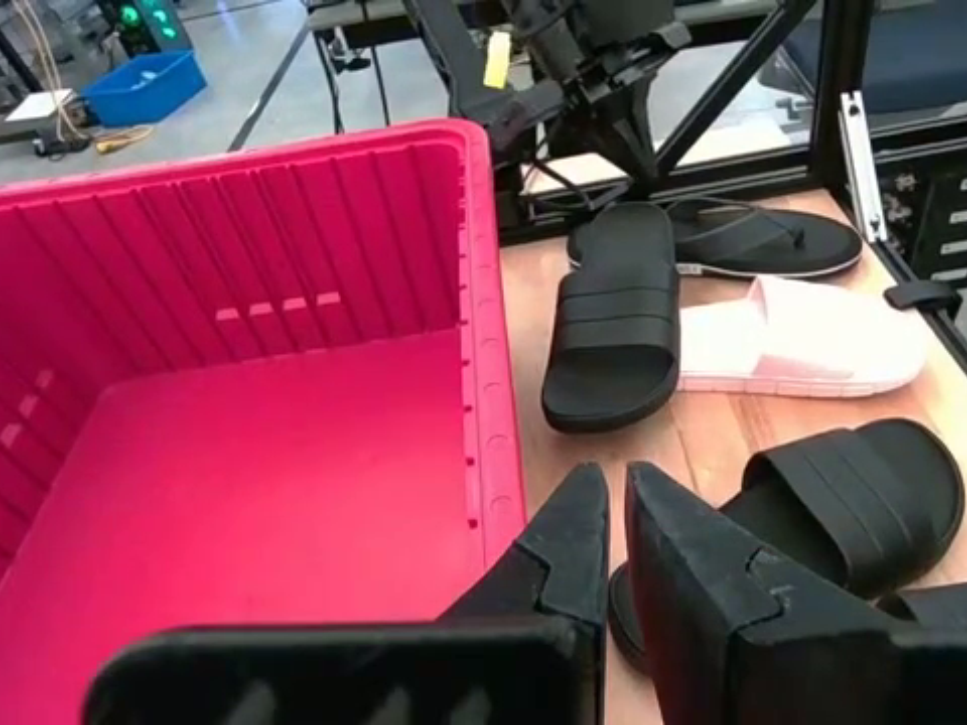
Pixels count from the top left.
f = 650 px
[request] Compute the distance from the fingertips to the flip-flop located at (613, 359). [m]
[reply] 0.399
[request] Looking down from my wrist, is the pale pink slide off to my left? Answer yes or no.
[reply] No.
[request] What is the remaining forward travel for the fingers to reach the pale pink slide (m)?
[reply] 0.381
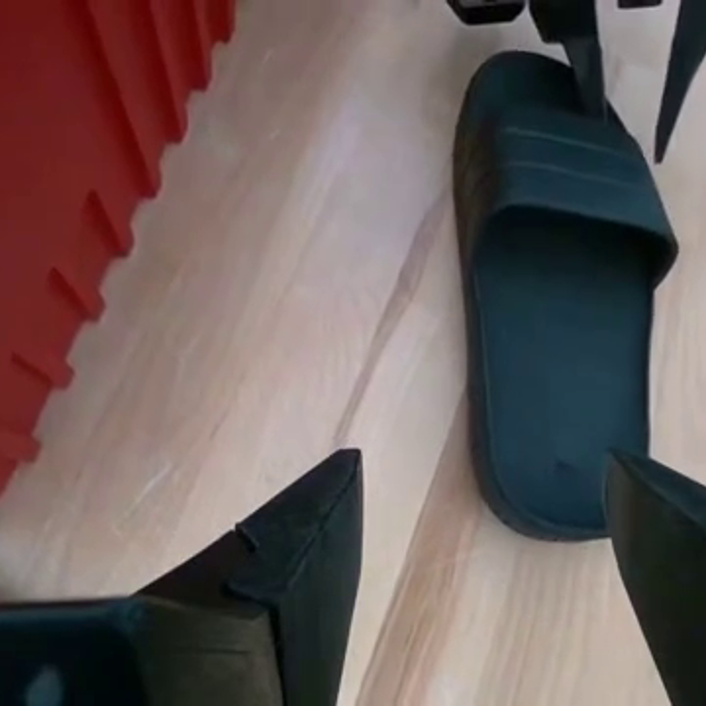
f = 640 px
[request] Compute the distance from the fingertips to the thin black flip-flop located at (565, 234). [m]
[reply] 0.216
